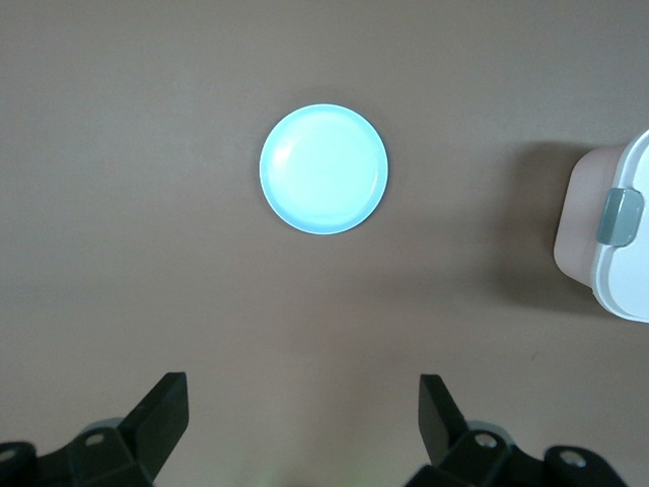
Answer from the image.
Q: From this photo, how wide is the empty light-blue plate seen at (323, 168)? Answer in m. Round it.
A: 0.19 metres
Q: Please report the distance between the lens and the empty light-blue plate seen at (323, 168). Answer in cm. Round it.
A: 58 centimetres or so.
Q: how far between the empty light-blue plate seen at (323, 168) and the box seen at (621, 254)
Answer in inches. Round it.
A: That's roughly 15 inches.
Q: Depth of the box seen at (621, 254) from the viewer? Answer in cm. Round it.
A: Estimated at 45 centimetres.
